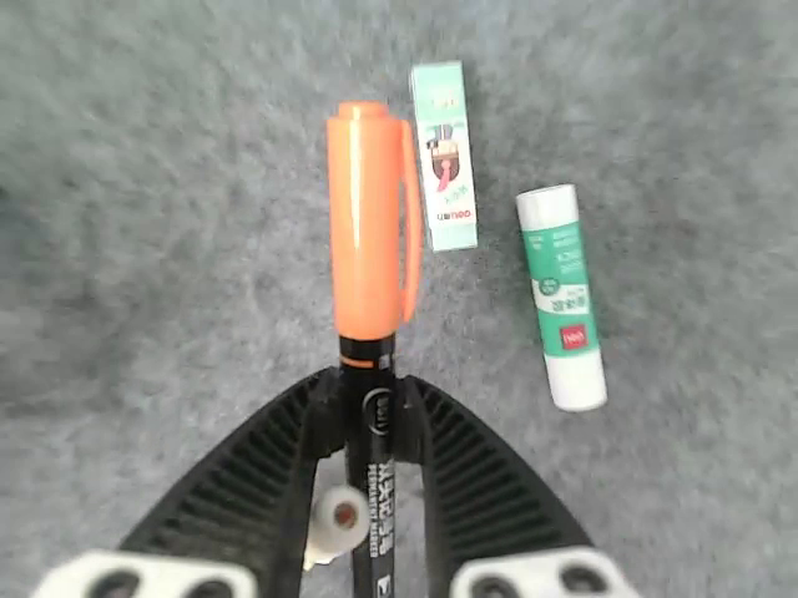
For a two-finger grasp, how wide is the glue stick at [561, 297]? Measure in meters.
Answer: 0.019
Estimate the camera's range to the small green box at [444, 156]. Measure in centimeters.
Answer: 18.6
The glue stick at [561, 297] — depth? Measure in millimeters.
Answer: 197
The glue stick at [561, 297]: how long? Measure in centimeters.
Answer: 8.2
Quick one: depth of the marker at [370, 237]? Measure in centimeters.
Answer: 11.2
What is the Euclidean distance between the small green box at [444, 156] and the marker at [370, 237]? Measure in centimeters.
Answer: 8.5
